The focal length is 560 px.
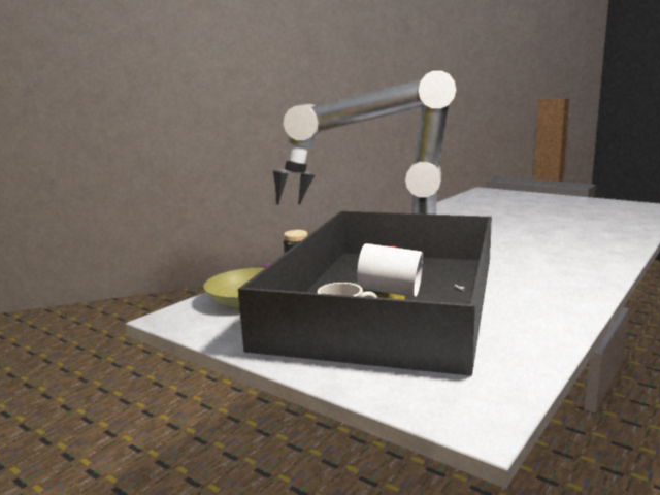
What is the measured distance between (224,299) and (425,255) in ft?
1.864

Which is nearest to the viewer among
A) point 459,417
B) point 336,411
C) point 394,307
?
point 459,417

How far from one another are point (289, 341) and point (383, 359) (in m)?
0.166

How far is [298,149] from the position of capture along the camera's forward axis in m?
1.699

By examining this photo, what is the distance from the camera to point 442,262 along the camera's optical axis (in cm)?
141.9

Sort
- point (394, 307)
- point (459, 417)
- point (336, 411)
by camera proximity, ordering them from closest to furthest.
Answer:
1. point (459, 417)
2. point (336, 411)
3. point (394, 307)

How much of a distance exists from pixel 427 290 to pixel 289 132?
2.300 feet

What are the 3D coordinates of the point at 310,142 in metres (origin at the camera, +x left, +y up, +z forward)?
(0.057, 0.317, 1.698)

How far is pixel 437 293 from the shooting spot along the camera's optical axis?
1.215 metres

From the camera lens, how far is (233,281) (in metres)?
1.290

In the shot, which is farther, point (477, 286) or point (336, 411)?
point (477, 286)

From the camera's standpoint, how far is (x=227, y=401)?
2.491 meters

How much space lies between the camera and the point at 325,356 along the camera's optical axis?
0.950 m

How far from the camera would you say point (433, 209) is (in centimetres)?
165.1

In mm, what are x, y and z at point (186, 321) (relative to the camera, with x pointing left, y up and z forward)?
(289, -149, 1145)

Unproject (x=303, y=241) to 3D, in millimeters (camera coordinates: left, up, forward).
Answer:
(57, 12, 1234)

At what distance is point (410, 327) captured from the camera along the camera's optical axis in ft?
2.904

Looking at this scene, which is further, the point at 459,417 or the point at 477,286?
the point at 477,286

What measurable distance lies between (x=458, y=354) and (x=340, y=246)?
67.5 cm

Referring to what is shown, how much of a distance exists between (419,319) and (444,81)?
86.9cm

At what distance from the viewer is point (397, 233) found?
4.823ft

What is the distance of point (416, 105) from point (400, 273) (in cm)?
71.3

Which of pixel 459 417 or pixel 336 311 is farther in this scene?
pixel 336 311
